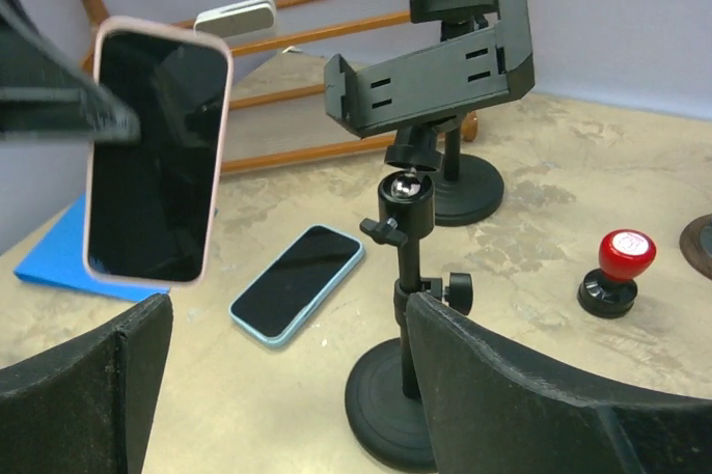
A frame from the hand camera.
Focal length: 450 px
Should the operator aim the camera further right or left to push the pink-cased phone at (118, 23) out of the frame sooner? right
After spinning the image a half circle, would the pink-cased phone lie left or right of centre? right
